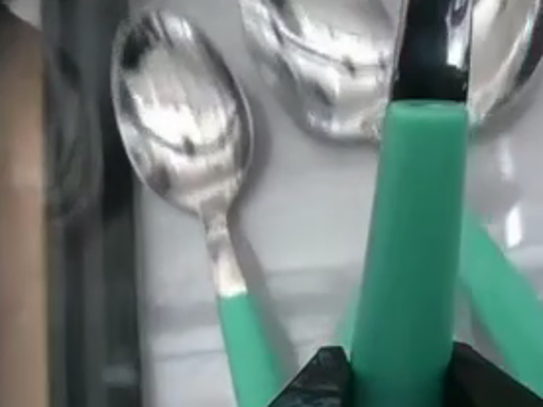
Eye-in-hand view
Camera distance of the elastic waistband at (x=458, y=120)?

This image doesn't seem to have an elastic waistband in it.

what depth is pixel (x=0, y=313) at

Around 19.7 centimetres.

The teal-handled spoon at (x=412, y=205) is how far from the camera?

Approximately 8.6 centimetres.

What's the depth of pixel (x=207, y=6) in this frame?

The camera is 21.4 centimetres from pixel (x=207, y=6).

